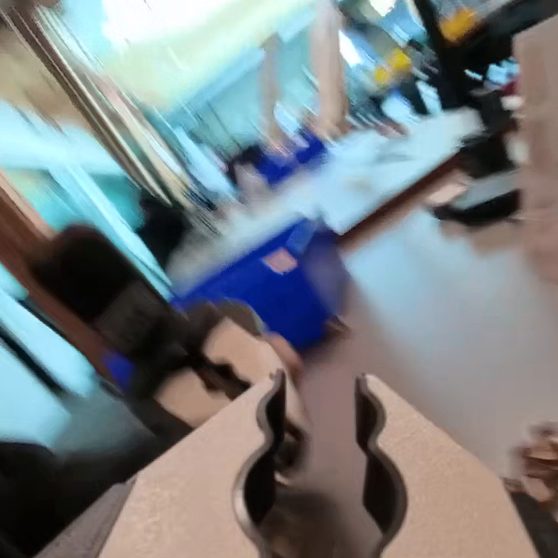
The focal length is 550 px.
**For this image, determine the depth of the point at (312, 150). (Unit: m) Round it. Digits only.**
2.27

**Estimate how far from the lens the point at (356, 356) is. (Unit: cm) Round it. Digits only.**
52

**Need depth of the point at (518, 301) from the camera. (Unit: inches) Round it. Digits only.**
17

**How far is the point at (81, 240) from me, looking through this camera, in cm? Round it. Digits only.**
32

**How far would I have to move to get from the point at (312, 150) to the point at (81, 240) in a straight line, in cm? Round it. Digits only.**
201

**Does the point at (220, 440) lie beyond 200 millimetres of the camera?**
nope

